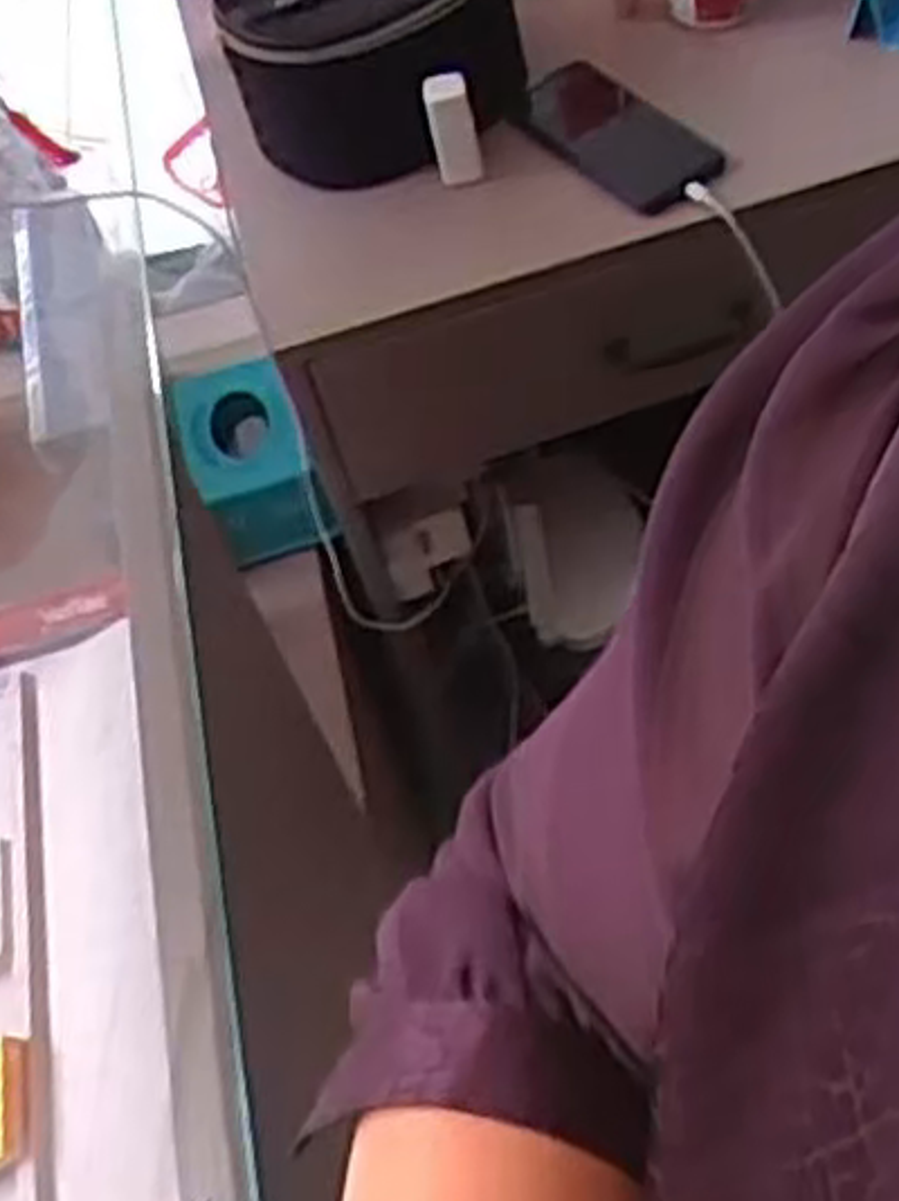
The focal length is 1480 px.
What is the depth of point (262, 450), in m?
1.154
